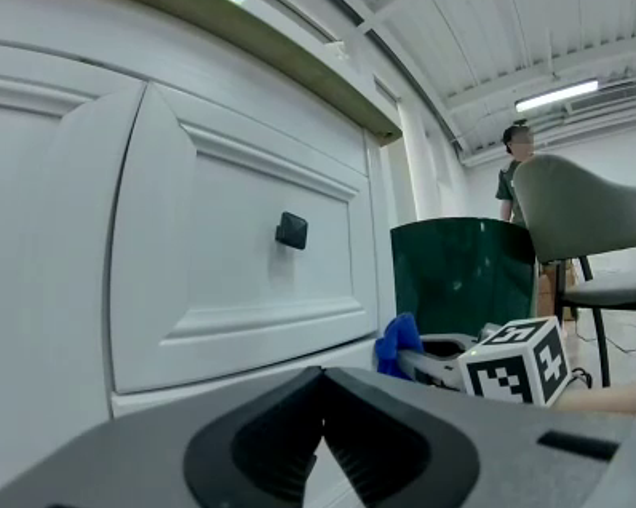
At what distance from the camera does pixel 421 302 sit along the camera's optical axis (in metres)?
0.813

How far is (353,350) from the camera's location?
272 mm

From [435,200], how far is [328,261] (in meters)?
2.598

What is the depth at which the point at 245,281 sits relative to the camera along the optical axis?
195 millimetres

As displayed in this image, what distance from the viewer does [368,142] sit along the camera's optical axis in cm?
36.8

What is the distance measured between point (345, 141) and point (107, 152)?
0.940 ft

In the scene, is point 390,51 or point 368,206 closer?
point 368,206

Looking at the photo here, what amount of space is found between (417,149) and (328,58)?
8.319ft

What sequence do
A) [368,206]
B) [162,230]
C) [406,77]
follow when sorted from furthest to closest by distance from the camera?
[406,77] → [368,206] → [162,230]

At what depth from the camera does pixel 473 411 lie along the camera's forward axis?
0.197 feet

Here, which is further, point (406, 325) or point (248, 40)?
point (406, 325)

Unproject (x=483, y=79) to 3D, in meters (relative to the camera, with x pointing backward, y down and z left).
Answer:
(-2.328, -2.271, -2.130)

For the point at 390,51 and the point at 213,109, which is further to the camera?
the point at 390,51

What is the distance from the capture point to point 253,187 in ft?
0.691

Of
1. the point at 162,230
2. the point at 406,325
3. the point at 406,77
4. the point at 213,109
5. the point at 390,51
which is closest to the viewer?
the point at 162,230

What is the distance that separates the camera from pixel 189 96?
0.166 m

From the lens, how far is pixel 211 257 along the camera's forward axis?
0.577ft

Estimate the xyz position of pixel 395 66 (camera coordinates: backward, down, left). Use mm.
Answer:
(-2214, -2102, -859)

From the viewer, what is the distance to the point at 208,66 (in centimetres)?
18.4

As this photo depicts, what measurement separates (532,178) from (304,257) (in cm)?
70.5

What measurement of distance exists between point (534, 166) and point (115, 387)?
87.3 centimetres

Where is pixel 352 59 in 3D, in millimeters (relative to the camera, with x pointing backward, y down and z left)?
(-1646, -1593, -277)

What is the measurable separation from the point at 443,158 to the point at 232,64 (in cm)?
342.8
